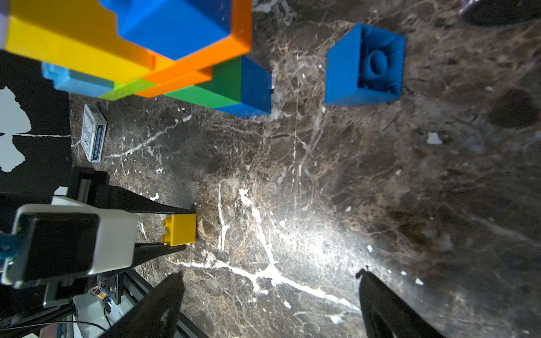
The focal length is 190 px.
- how far sideways is the small yellow brick at (179, 230) from the tool tip
A: 10 cm left
B: 10 cm right
- A: 10 cm left
- how far left-right is the loose blue brick at (362, 64) relative to the hand
A: 5 cm right
B: 5 cm left
- A: 5 cm right
- Please tell me how far I should go up or down in the gripper's frame to center on the loose blue brick at (362, 64).
A: 9 cm down
B: 9 cm up
- B: 9 cm up
